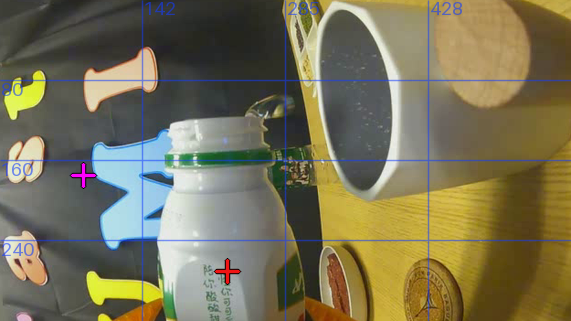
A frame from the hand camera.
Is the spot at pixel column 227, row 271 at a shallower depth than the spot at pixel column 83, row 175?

yes

